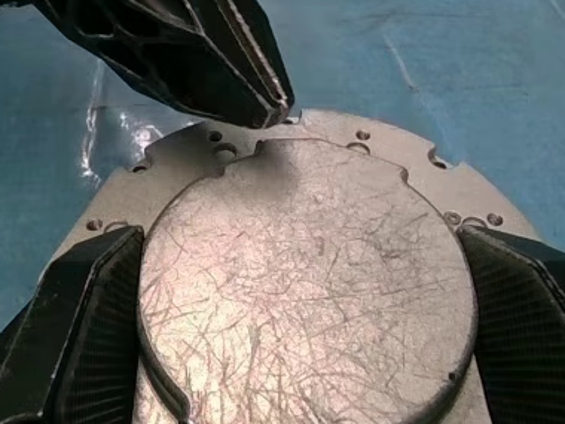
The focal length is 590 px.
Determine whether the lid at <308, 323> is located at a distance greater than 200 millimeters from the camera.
No.

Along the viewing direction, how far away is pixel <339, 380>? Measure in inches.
3.2 inches.

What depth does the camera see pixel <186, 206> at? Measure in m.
0.099 meters.

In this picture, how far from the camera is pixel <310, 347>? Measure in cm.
8.5 centimeters.

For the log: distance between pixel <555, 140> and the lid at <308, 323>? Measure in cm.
13.1 centimeters.

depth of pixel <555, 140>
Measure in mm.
184 millimeters.

